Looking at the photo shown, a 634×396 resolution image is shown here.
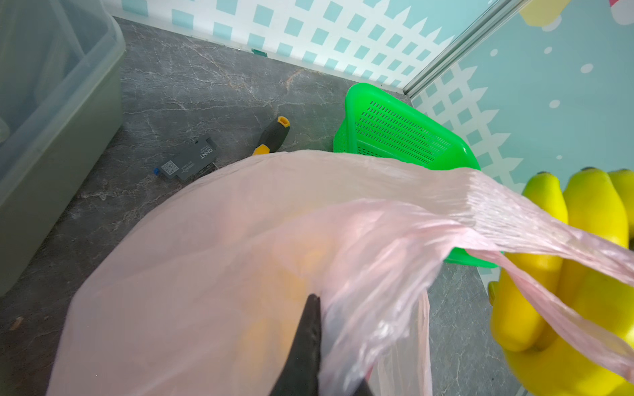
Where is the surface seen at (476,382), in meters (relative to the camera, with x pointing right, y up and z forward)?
(0.298, -0.323, 0.423)

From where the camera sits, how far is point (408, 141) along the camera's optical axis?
0.485 m

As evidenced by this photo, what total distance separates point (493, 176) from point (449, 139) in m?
0.171

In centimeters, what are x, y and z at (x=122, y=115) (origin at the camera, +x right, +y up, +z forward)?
(-21.2, 8.5, 24.5)

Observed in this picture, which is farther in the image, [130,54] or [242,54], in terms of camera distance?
[242,54]

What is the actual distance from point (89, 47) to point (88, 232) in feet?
0.514

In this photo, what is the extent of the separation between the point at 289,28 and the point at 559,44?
54.4 centimetres

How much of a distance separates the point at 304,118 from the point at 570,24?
0.550 metres

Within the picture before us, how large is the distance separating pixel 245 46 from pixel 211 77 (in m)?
0.136

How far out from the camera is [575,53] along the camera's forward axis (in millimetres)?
422

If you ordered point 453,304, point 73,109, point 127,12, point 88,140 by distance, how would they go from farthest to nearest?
point 453,304 > point 127,12 > point 88,140 > point 73,109

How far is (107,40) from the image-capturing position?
0.557 ft

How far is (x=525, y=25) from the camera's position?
47.8 cm

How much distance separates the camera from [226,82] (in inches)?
13.90

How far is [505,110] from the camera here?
52.0cm

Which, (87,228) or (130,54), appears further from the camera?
(130,54)

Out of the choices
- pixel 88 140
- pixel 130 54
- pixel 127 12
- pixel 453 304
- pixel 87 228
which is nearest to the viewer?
pixel 88 140

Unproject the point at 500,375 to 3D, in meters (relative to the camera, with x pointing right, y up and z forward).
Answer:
(0.378, -0.342, 0.466)

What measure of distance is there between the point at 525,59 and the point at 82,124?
2.470 ft

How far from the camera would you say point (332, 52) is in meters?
0.505

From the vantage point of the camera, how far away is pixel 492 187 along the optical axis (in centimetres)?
12.4

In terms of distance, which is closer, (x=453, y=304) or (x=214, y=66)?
(x=214, y=66)

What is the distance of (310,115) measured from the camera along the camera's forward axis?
425 millimetres
